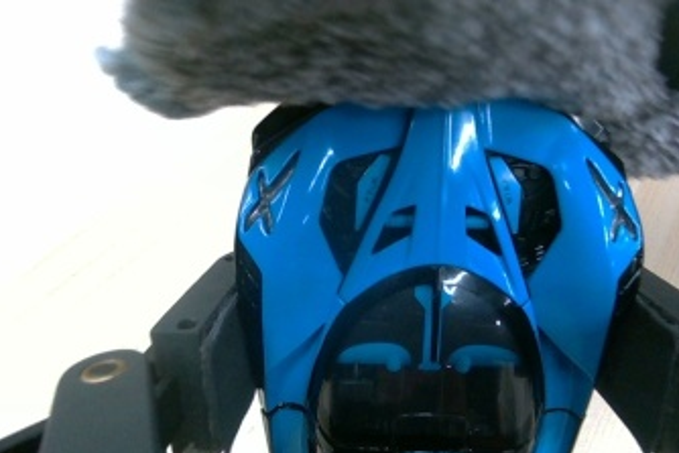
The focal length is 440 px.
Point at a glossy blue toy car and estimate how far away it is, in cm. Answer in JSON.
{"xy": [440, 230], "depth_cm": 6.4}
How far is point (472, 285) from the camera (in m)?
0.07
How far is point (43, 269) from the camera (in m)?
0.17
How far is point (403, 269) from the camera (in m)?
0.07
